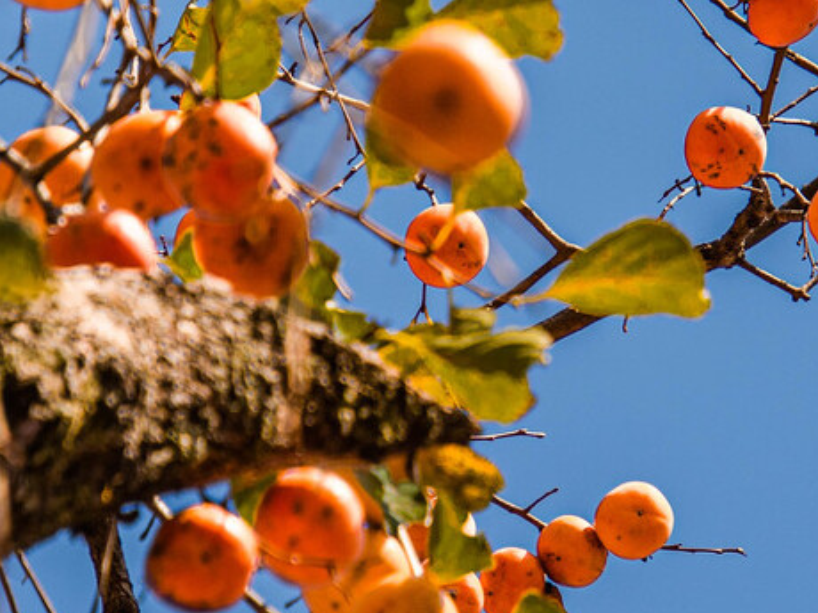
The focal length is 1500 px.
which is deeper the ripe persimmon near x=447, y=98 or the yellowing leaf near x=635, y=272 The yellowing leaf is further.
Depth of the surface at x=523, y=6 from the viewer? Approximately 71.7 cm.
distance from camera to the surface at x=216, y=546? 65.0 cm or so.
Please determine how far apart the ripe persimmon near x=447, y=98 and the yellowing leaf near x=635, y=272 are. Straight line: 17.7 cm.
